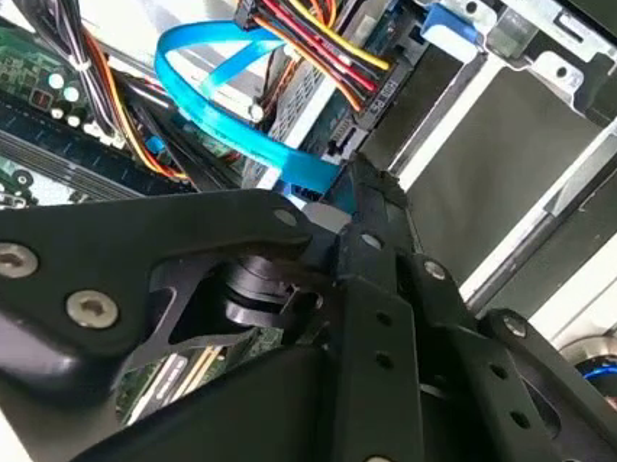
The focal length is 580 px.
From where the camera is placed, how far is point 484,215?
0.25 metres

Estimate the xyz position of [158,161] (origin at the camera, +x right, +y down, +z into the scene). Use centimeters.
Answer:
(-7.8, -3.6, 30.1)

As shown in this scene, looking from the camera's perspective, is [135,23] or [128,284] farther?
[135,23]

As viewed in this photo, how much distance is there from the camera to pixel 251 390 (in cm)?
7.5

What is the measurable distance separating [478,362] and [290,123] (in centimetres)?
13.2

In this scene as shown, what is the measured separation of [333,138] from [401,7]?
0.05 m

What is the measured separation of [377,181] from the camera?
5.98 inches

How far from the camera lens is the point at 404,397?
3.02 inches

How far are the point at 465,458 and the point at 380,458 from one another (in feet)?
0.07

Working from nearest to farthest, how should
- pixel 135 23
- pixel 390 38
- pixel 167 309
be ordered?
pixel 167 309 → pixel 390 38 → pixel 135 23

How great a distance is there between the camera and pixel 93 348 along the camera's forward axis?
67mm

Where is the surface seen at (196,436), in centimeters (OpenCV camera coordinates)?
(-1.3, 2.3, 6.6)

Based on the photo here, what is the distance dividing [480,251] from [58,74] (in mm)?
233

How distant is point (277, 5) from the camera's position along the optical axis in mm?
169

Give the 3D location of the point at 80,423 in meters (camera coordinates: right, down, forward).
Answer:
(-0.027, 0.023, 0.069)

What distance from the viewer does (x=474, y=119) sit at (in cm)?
30.0

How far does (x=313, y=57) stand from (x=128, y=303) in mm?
119

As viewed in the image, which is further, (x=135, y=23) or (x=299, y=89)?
(x=135, y=23)

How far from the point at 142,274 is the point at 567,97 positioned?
0.505 feet

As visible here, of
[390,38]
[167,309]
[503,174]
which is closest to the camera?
[167,309]

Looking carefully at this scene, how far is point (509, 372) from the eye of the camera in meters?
0.09

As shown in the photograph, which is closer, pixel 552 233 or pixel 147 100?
pixel 552 233

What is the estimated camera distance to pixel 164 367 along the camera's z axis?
0.33m
